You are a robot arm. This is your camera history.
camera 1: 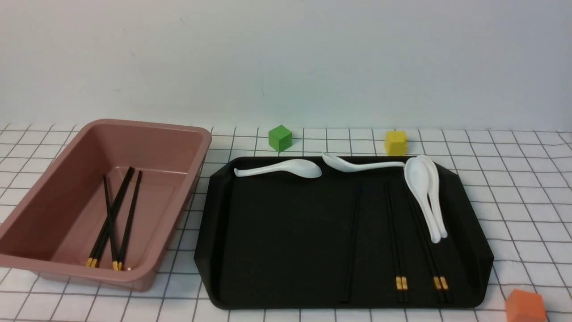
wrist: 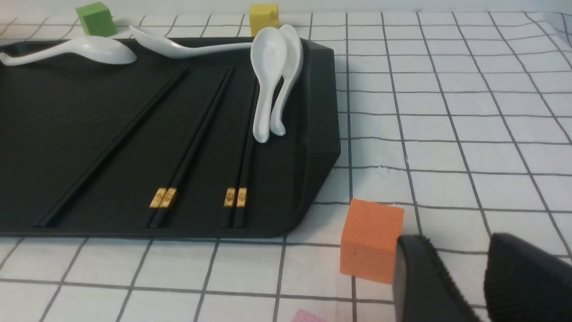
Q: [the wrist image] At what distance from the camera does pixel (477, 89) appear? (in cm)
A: Approx. 43.5 centimetres.
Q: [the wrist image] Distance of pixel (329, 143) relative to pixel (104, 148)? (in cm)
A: Approx. 22.0 centimetres.
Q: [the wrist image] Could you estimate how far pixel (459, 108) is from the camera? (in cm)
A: Approx. 41.0 centimetres.
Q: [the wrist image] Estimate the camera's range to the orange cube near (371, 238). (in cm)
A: Approx. 25.4 centimetres.
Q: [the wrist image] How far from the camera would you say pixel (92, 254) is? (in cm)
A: Approx. 30.1 centimetres.
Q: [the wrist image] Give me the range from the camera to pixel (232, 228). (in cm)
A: Approx. 30.1 centimetres.
